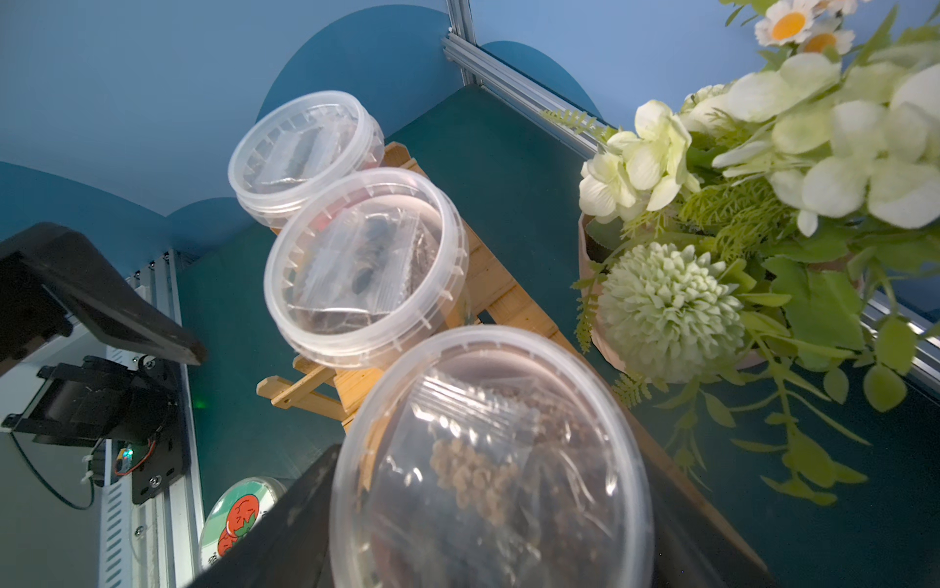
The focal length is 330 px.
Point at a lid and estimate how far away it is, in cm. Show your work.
Location: (491, 478)
Opposite edges: (339, 457), (640, 456)
Apparent size = sqrt((640 - 339)^2 + (457 - 456)^2) = 301 px
Actual size ≈ 6.9 cm
Depth = focal length * actual size / apparent size = 330 * 6.9 / 301 = 7.6 cm
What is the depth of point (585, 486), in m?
0.071
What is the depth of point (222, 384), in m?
0.500
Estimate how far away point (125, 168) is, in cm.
53.1
